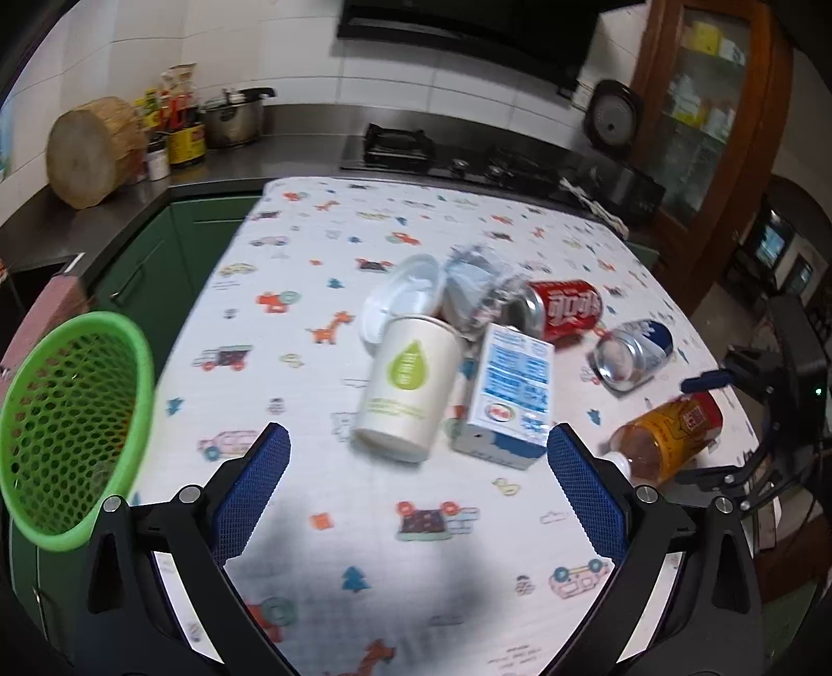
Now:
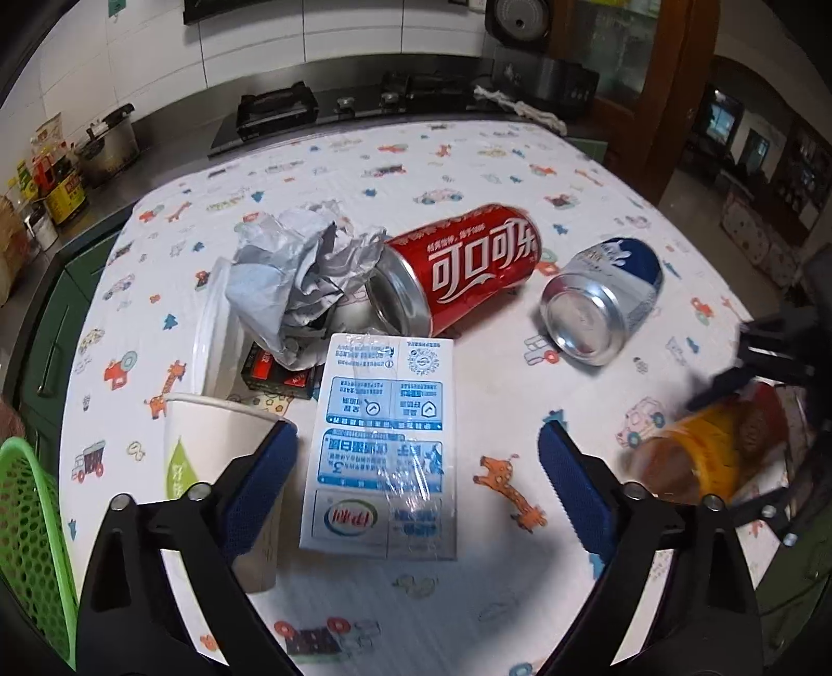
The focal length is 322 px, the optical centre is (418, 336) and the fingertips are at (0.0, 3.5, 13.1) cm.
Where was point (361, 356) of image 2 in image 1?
[506, 338]
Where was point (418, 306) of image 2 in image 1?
[539, 322]
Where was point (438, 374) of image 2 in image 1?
[546, 358]
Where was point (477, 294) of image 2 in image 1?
[566, 327]
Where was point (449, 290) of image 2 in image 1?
[555, 319]
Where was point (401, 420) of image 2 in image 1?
[527, 374]
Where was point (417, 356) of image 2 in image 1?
[536, 346]
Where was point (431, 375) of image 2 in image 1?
[543, 357]
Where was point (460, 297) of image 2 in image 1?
[559, 325]
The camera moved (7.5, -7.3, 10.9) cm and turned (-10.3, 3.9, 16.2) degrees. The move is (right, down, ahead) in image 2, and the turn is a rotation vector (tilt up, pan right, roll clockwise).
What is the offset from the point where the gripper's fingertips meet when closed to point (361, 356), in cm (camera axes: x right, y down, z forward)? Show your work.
Same point in image 1: (506, 338)
Lens distortion: small
With the camera's turn undone = (506, 338) rotated by (10.3, -3.9, -16.2) degrees = (474, 259)
Parallax in x = 474 − 361 = 113 px
Pixels from centre = 474 − 418 = 56 px
Depth = (focal length × move right − pixels from centre × move ahead) / parallax = (322 × 7.5 − 56 × 10.9) / 113 = (2415 − 610.4) / 113 = 1804.6 / 113 = 16.0 cm
Right of the camera = (x − centre x) × depth / focal length = (361 − 418) × 16.0 / 322 = -2.8 cm
Down from the camera = (y − centre y) × depth / focal length = (356 − 336) × 16.0 / 322 = 1.0 cm
From the fingertips = (right, down, depth) − fingertips = (-2.8, 1.0, 16.0) − (0.0, 3.5, 13.1) = (-2.8, -2.5, 2.9) cm
Between the fingers? no
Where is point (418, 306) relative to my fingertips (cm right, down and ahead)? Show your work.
Same point in image 1: (539, 322)
Lens distortion: too large to triangulate
Estimated depth ≈ 16.3 cm
Right of the camera = (x − centre x) × depth / focal length = (418 − 418) × 16.3 / 322 = 0.0 cm
Down from the camera = (y − centre y) × depth / focal length = (306 − 336) × 16.3 / 322 = -1.5 cm
From the fingertips = (right, down, depth) − fingertips = (0.0, -1.5, 16.3) − (0.0, 3.5, 13.1) = (0.0, -5.0, 3.2) cm
Between the fingers? no
